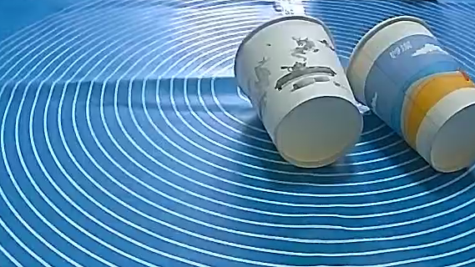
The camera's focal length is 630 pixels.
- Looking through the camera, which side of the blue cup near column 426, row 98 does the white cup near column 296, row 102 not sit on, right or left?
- Right
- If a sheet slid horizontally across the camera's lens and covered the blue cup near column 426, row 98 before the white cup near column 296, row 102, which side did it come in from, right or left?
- Right
